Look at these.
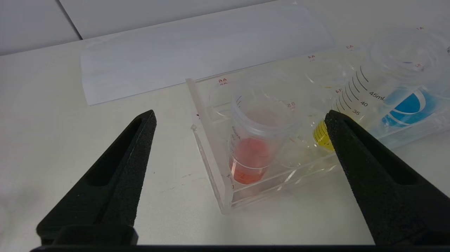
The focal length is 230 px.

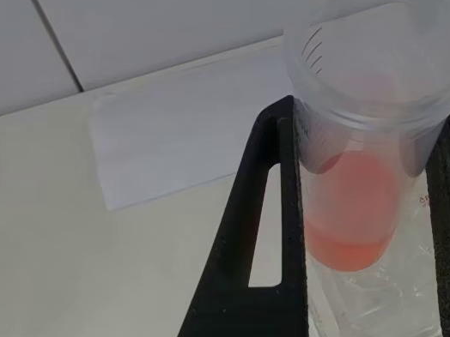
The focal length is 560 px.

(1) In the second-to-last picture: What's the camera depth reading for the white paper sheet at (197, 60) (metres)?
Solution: 0.268 m
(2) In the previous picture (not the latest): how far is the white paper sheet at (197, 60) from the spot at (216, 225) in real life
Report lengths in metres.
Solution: 0.182 m
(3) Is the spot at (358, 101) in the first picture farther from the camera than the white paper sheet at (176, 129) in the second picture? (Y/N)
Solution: N
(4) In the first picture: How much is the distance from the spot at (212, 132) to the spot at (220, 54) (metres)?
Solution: 0.109 m
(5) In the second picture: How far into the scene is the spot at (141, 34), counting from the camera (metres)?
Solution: 0.410 m
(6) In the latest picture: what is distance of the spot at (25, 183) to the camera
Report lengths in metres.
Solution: 0.391 m
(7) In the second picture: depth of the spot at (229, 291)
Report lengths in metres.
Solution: 0.082 m
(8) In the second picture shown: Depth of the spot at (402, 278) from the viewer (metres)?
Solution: 0.301 m
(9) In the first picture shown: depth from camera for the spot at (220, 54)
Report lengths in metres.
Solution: 0.273 m
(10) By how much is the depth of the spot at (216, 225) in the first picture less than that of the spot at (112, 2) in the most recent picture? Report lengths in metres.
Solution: 0.205 m
